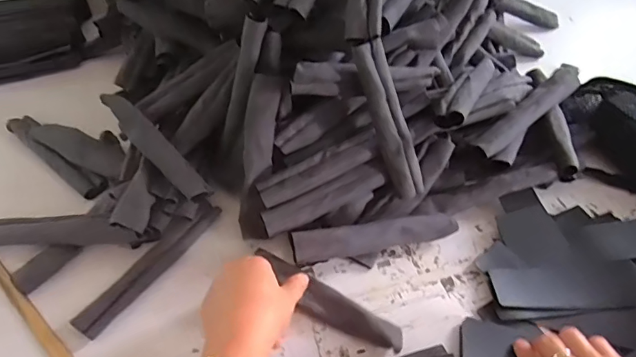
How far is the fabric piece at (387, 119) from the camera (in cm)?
48.6
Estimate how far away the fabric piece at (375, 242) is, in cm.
50.0
